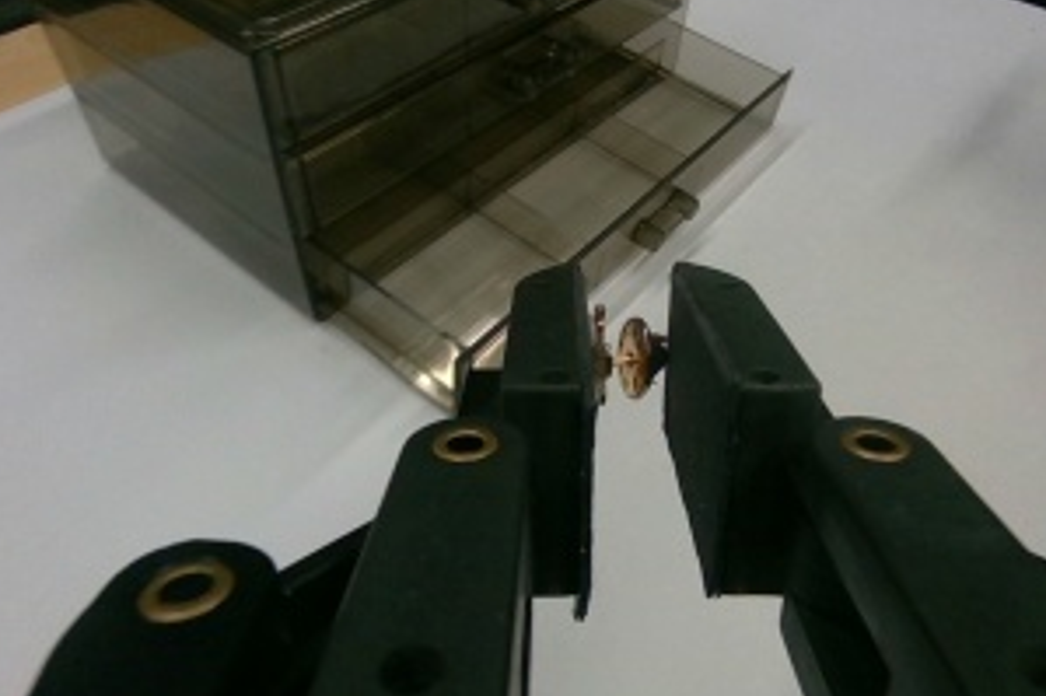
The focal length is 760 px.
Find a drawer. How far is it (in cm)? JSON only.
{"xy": [575, 162], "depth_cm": 33.9}
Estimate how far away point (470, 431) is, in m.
0.076
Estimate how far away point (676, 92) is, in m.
0.383
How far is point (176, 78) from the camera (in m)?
0.230
